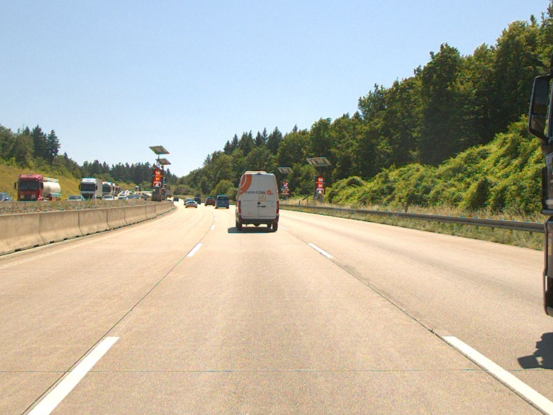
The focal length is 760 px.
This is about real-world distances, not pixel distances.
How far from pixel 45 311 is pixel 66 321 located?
0.96 metres

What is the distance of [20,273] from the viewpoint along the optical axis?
15728 millimetres

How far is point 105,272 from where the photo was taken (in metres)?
15.9

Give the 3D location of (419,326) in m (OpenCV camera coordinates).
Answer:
(1.72, 1.36, 9.22)

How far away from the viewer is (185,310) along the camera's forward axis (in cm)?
1047

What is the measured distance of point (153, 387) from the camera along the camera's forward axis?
20.3 ft

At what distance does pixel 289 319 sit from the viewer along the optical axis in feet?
32.1

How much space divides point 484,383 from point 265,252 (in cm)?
1562

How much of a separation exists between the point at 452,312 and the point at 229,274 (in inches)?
236

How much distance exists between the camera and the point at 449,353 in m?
7.63

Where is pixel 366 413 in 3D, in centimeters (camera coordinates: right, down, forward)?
(65, 143, 559)

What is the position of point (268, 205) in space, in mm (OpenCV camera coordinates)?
(-359, -93, 34127)

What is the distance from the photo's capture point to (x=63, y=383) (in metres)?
6.27

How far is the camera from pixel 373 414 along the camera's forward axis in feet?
18.1

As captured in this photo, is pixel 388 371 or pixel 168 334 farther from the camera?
pixel 168 334

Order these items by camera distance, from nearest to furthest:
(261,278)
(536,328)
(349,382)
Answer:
(349,382) → (536,328) → (261,278)

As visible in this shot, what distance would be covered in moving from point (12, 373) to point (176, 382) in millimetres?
1517

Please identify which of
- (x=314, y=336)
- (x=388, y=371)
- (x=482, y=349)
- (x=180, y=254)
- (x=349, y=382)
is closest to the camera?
(x=349, y=382)

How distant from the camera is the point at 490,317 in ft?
32.8

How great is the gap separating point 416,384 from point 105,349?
11.2ft

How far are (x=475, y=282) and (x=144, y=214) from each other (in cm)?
4062

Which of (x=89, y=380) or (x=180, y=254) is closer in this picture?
(x=89, y=380)

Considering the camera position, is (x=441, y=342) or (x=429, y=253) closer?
(x=441, y=342)
